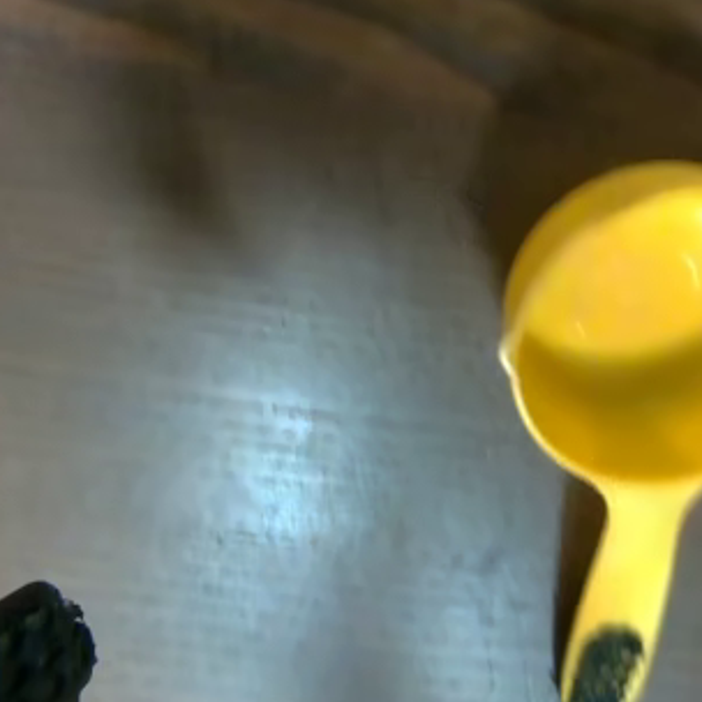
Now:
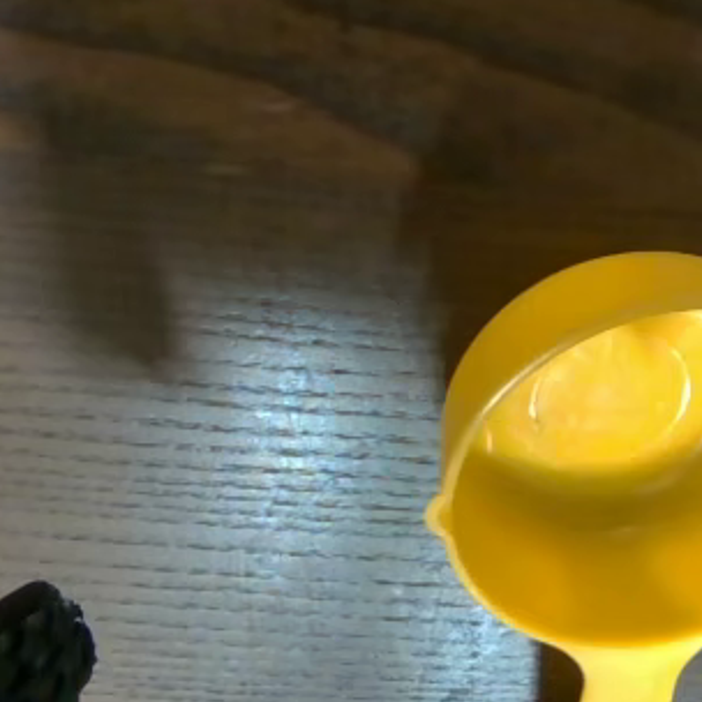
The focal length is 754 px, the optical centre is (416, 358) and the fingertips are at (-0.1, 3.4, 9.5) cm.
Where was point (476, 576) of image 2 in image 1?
[531, 411]
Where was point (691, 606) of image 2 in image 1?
[693, 457]
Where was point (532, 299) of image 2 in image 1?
[579, 194]
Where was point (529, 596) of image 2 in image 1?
[568, 441]
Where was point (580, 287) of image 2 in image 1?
[622, 186]
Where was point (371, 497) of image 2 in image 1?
[433, 374]
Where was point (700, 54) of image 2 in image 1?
out of view
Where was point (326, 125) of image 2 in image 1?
[428, 64]
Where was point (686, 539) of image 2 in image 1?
[689, 408]
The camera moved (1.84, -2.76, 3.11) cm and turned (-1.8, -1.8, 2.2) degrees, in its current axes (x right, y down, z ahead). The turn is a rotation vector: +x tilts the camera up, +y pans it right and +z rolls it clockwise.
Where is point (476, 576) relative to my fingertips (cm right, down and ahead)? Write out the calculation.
In image 1: (531, 411)
Lens distortion: small
With the camera's turn undone = (531, 411) rotated by (1.8, 1.8, -2.2) degrees = (557, 383)
Shift in y = 383 - 576 = -193 px
Pixels from centre = 383 - 358 = 25 px
Depth = (focal length * move down - pixels from centre * move ahead) / shift = (754 * (-2.76) - 25 * 3.11) / (-193) = (-2081.04 - 77.75) / (-193) = -2158.79 / (-193) = 11.2 cm
Right of the camera = (x - centre x) * depth / focal length = (476 - 416) * 11.2 / 754 = 0.9 cm
Down from the camera = (y - centre y) * depth / focal length = (576 - 358) * 11.2 / 754 = 3.2 cm
Offset = (right, down, depth) - fingertips = (0.9, 3.2, 11.2) - (-0.1, 3.4, 9.5) = (1.0, -0.2, 1.7) cm
Between the fingers? no
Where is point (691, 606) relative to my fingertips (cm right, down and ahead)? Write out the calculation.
In image 1: (693, 457)
Lens distortion: small
With the camera's turn undone = (693, 457) rotated by (1.8, 1.8, -2.2) degrees = (722, 423)
Shift in y = 423 - 606 = -183 px
Pixels from centre = 423 - 358 = 65 px
Depth = (focal length * move down - pixels from centre * move ahead) / shift = (754 * (-2.76) - 65 * 3.11) / (-183) = (-2081.04 - 202.15) / (-183) = -2283.19 / (-183) = 12.5 cm
Right of the camera = (x - centre x) * depth / focal length = (691 - 416) * 12.5 / 754 = 4.6 cm
Down from the camera = (y - centre y) * depth / focal length = (606 - 358) * 12.5 / 754 = 4.1 cm
Offset = (right, down, depth) - fingertips = (4.6, 4.1, 12.5) - (-0.1, 3.4, 9.5) = (4.7, 0.7, 3.0) cm
Between the fingers? no
